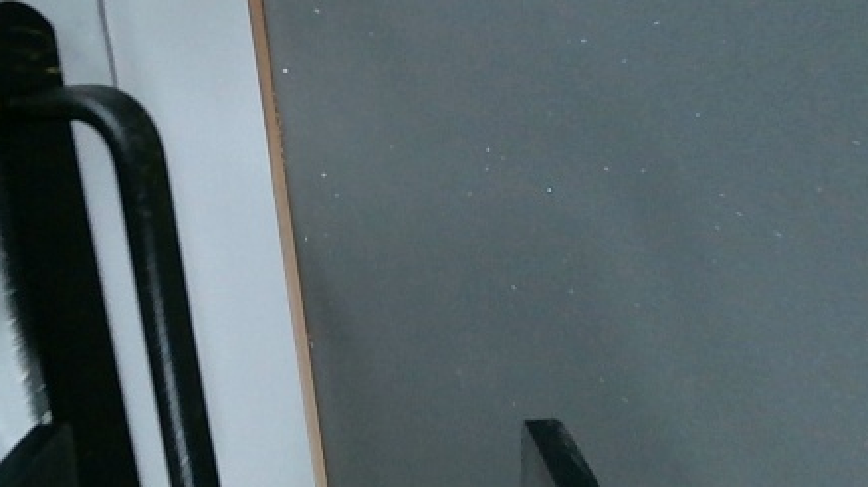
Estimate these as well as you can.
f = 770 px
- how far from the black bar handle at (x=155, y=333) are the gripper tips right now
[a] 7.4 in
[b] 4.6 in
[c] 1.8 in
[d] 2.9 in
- c
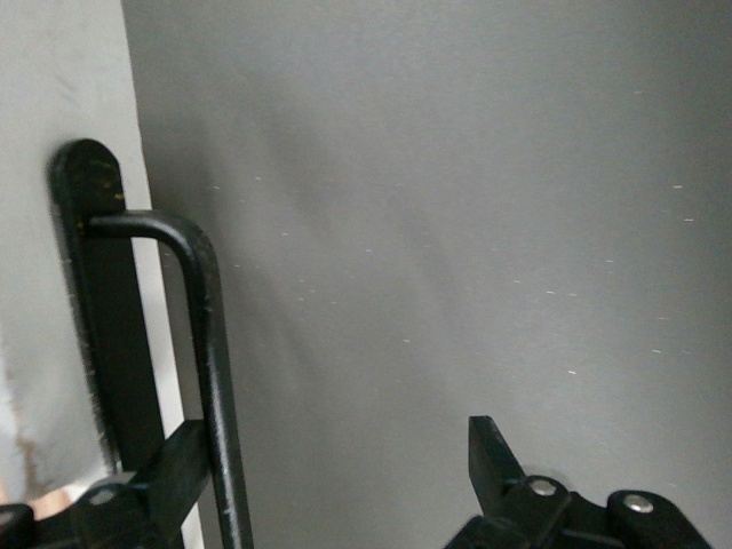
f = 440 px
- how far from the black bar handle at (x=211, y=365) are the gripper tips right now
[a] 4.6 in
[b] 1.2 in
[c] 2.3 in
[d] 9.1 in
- c
